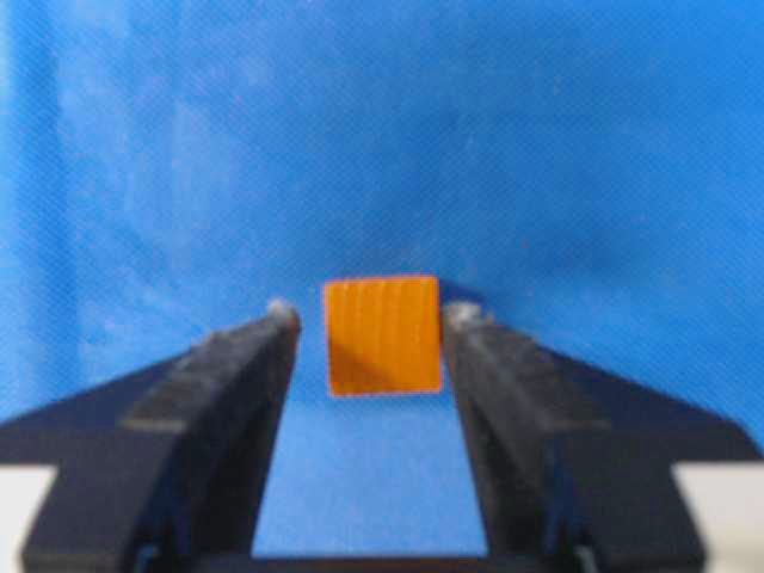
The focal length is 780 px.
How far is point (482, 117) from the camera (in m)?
0.187
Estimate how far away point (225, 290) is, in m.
0.190
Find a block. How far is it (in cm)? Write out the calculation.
Position in the image: (383, 321)
Endpoints: (380, 278), (386, 393)
Apparent span = √((386 - 380)² + (393 - 278)²) = 115 px
True span ≈ 2.5 cm
Distance from the camera = focal length × true span / apparent span = 780 × 2.5 / 115 = 17.0 cm
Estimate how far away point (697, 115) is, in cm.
18.6
